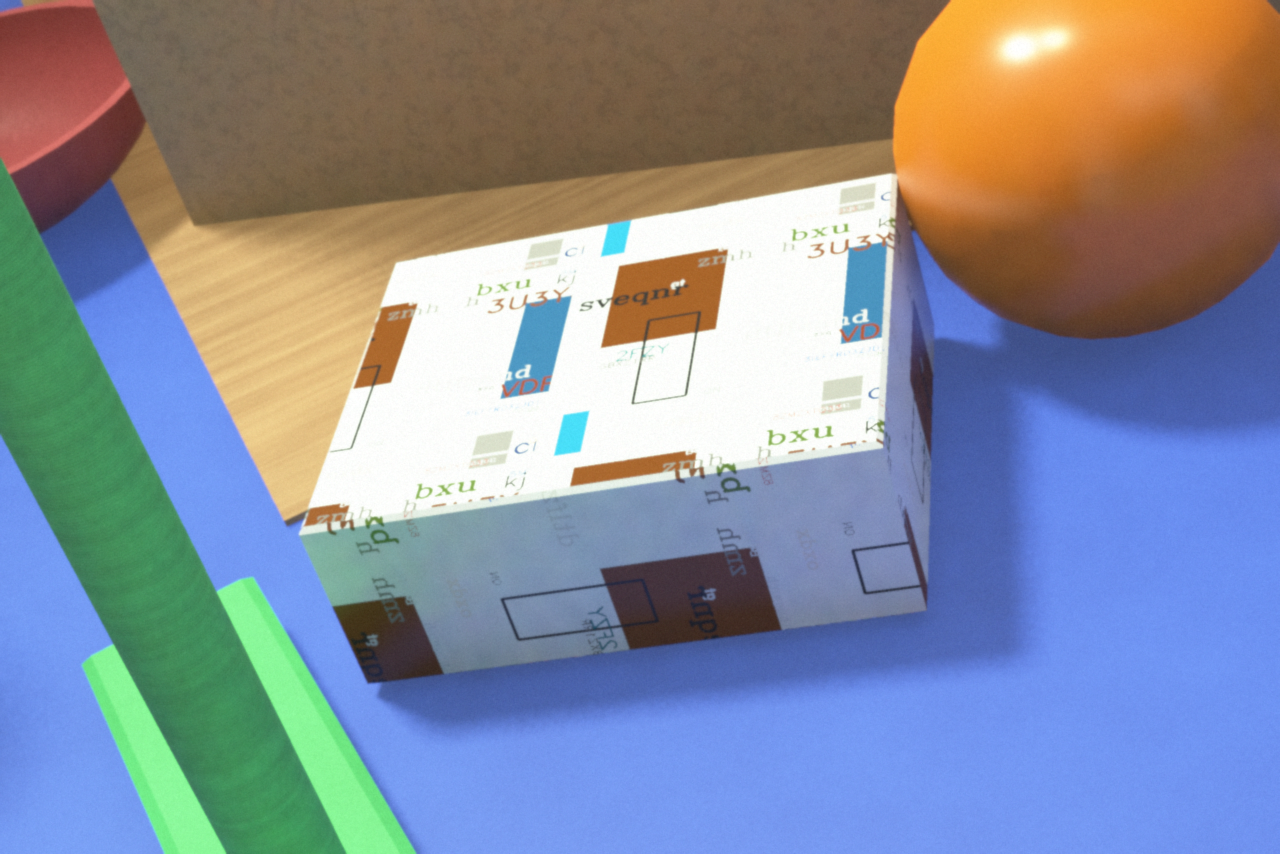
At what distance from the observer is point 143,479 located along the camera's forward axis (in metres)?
0.265

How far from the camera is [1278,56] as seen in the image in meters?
0.352

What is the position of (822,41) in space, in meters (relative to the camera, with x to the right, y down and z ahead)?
(0.034, -0.072, 0.440)

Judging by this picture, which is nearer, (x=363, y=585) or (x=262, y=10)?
(x=363, y=585)

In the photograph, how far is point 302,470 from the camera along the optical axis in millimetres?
414

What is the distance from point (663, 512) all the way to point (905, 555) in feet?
0.114

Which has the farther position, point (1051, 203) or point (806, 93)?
point (806, 93)

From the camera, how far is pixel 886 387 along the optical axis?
33.2cm

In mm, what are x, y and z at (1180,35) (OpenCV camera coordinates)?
(79, -57, 344)

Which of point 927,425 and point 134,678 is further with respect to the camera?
point 927,425

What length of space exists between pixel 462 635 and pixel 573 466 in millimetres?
34

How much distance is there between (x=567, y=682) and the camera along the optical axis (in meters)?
0.350

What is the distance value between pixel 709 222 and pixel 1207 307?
8.0 centimetres

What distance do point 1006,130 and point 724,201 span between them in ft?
0.355

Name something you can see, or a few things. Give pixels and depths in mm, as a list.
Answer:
- box (636, 438): 337 mm

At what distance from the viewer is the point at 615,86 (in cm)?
45.7

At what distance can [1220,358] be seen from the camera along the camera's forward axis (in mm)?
370

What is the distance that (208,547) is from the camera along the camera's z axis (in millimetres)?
405
